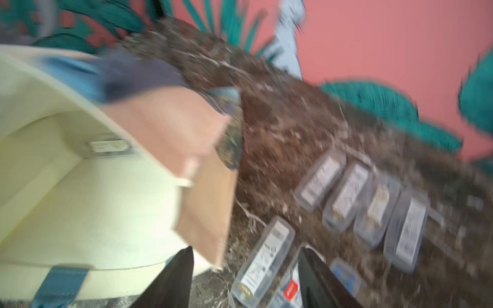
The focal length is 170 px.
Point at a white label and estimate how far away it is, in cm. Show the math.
Position in the image: (415, 217)
Opposite edges: (402, 260), (420, 202)
Apparent size = sqrt((420 - 402)^2 + (260 - 202)^2) = 61 px
True size ≈ 11.1 cm
Depth = focal length * true size / apparent size = 170 * 11.1 / 61 = 30.9 cm
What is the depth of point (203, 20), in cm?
57.3
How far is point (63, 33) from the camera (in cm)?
50.4
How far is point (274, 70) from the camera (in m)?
0.510
